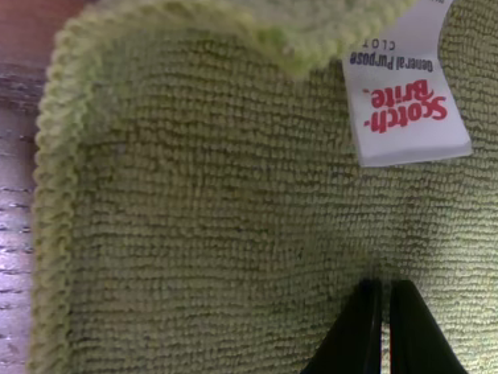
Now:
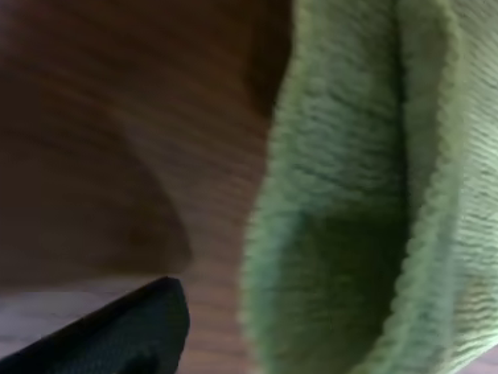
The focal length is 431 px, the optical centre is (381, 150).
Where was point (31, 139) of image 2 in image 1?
out of view
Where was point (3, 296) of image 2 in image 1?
out of view
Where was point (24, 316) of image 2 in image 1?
out of view
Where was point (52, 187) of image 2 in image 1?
out of view
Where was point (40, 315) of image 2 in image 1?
out of view
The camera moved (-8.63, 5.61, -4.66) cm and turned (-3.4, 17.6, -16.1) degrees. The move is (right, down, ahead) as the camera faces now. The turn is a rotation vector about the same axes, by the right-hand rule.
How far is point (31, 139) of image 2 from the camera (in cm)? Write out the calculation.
Same point in image 1: out of view, so can't triangulate
Depth: about 7.4 cm
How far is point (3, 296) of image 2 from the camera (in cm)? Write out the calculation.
Same point in image 1: out of view, so can't triangulate
Depth: about 8.3 cm
